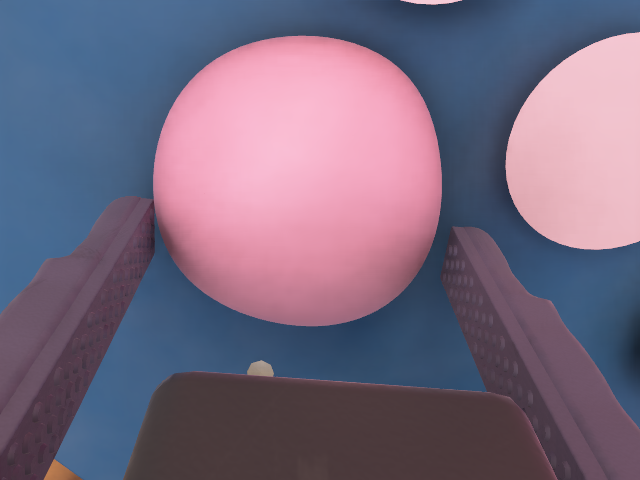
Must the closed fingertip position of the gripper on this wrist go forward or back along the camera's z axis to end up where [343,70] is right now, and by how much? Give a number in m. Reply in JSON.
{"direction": "back", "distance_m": 0.031}

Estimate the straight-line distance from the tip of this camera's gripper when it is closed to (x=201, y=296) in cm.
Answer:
4.8

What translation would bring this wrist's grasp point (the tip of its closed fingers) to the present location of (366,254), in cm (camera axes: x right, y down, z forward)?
(1.6, 0.4, -2.8)

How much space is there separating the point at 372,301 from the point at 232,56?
7.0 cm

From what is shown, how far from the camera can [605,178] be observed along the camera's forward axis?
0.540 ft

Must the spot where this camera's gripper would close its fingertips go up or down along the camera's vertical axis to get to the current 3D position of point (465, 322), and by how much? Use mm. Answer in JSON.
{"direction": "down", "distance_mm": 20}

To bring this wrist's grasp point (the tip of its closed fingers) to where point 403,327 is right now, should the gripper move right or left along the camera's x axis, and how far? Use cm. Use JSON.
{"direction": "right", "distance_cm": 3.3}

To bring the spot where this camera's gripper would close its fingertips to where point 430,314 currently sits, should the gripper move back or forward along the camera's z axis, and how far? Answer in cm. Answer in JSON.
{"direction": "forward", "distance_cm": 3.3}

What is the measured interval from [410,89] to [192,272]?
0.230 feet

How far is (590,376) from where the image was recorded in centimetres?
10.9

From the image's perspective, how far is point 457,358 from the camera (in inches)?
8.26

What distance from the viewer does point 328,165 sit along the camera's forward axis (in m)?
0.133

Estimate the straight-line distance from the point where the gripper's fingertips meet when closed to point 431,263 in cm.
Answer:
4.8

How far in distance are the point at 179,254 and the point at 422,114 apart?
0.069 metres

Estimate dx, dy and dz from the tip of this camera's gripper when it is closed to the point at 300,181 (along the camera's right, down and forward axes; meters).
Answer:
(0.001, -0.013, -0.035)

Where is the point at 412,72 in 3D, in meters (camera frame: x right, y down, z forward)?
(0.025, -0.046, 0.166)

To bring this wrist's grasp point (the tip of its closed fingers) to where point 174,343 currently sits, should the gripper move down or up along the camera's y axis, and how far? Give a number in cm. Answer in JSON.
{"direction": "down", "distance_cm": 3.5}

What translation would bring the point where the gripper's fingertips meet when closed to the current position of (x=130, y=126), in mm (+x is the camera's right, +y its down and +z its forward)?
(-49, -32, 3)

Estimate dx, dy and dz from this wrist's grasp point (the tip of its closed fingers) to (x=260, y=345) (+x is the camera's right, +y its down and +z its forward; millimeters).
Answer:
(-15, 36, 37)

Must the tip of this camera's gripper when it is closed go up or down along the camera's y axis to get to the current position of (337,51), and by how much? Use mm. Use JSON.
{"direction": "up", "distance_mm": 44}
